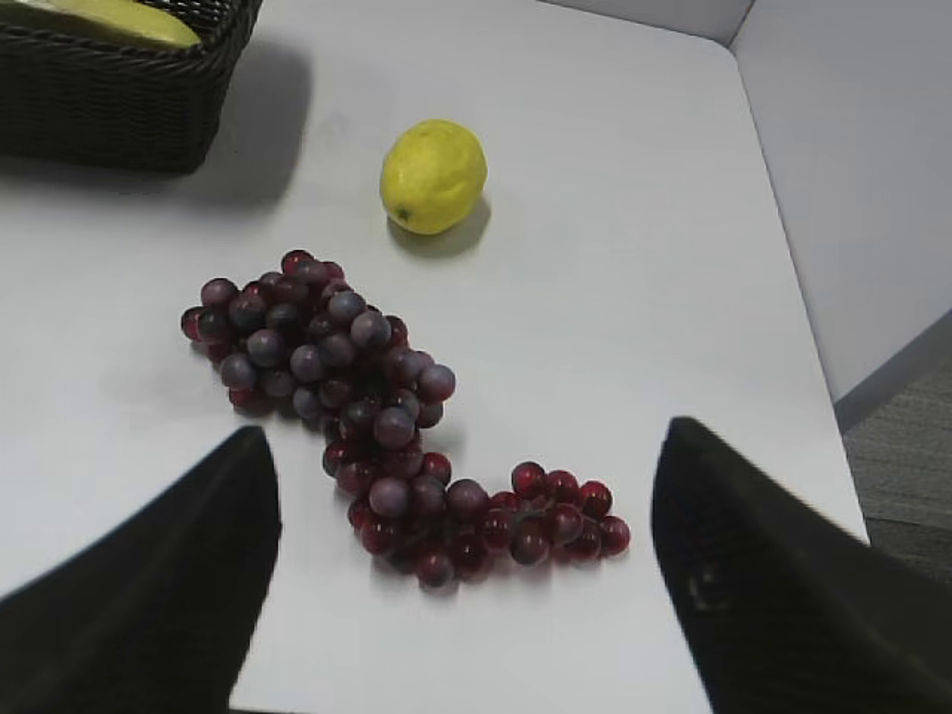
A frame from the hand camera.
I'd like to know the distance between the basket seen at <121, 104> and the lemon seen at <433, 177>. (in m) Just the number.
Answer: 0.164
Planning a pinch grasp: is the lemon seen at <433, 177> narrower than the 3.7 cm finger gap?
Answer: no
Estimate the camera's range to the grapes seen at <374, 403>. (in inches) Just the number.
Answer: 12.4
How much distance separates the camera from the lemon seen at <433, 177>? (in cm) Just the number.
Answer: 40.0
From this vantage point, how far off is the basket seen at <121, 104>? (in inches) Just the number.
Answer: 15.0
